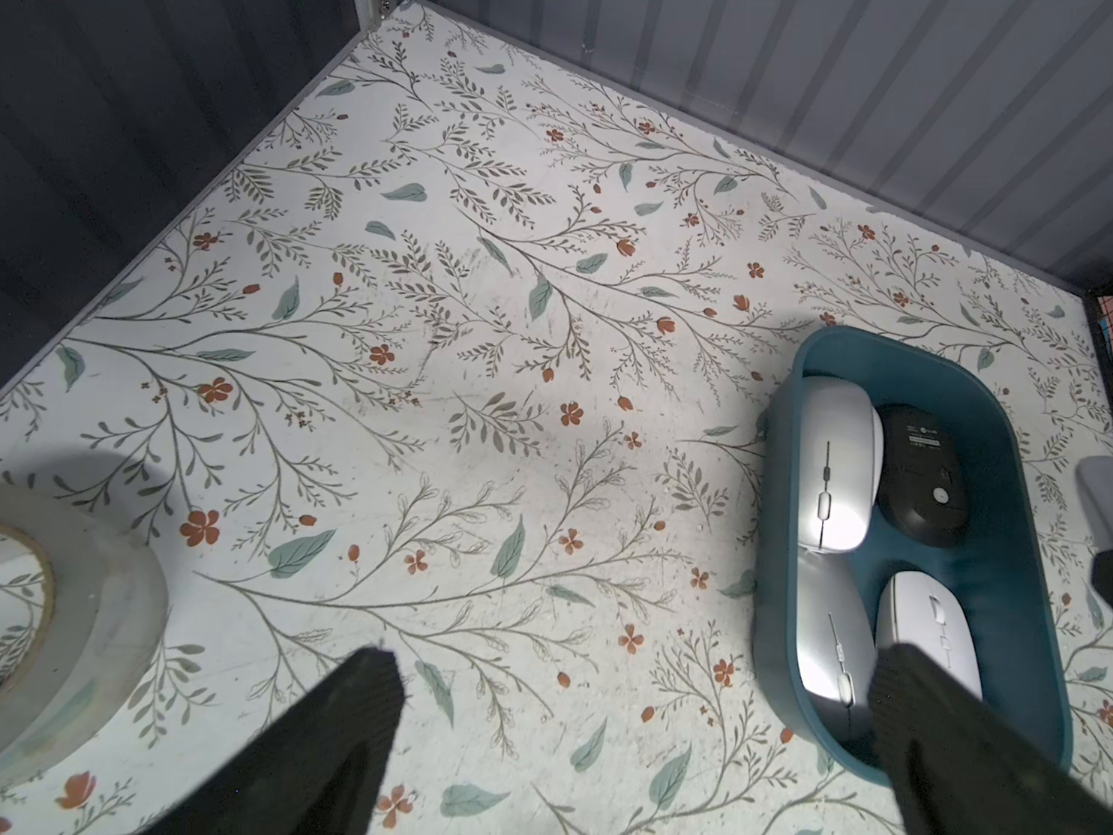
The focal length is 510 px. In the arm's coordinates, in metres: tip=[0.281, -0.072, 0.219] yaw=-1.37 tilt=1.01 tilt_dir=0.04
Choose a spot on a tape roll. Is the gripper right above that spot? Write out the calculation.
Tape roll: at (77, 674)
Going straight down, the gripper lands at: (536, 685)
Error right in the image: about -0.183 m
Error up in the image: about 0.003 m
Image right, in the arm's axes = (cos(yaw), sin(yaw)) = (cos(-1.37), sin(-1.37)) = (0.199, -0.980)
Image up, in the arm's axes = (-sin(yaw), cos(yaw)) = (0.980, 0.199)
Move = error right * image right + error up * image up = -0.183 * (0.199, -0.980) + 0.003 * (0.980, 0.199) = (-0.033, 0.180) m
New position = tip + move = (0.281, -0.072) + (-0.033, 0.180) = (0.248, 0.108) m
Length of the move = sqrt((-0.033)^2 + 0.180^2) = 0.183 m
Lined up (within 0.02 m)? 0.183 >= 0.02, so no
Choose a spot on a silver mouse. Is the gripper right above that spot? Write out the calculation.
Silver mouse: at (832, 620)
Going straight down, the gripper lands at: (536, 685)
Error right in the image: about 0.166 m
Error up in the image: about 0.030 m
Image right, in the arm's axes = (cos(yaw), sin(yaw)) = (cos(-1.37), sin(-1.37)) = (0.199, -0.980)
Image up, in the arm's axes = (-sin(yaw), cos(yaw)) = (0.980, 0.199)
Move = error right * image right + error up * image up = 0.166 * (0.199, -0.980) + 0.030 * (0.980, 0.199) = (0.062, -0.157) m
New position = tip + move = (0.281, -0.072) + (0.062, -0.157) = (0.343, -0.229) m
Length of the move = sqrt(0.062^2 + (-0.157)^2) = 0.169 m
Lined up (within 0.02 m)? 0.169 >= 0.02, so no
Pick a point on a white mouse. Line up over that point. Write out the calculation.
White mouse: at (842, 433)
Going straight down, the gripper lands at: (536, 685)
Error right in the image: about 0.175 m
Error up in the image: about 0.130 m
Image right, in the arm's axes = (cos(yaw), sin(yaw)) = (cos(-1.37), sin(-1.37)) = (0.199, -0.980)
Image up, in the arm's axes = (-sin(yaw), cos(yaw)) = (0.980, 0.199)
Move = error right * image right + error up * image up = 0.175 * (0.199, -0.980) + 0.130 * (0.980, 0.199) = (0.162, -0.146) m
New position = tip + move = (0.281, -0.072) + (0.162, -0.146) = (0.443, -0.218) m
Length of the move = sqrt(0.162^2 + (-0.146)^2) = 0.218 m
Lined up to begin with (within 0.02 m)? 0.218 >= 0.02, so no
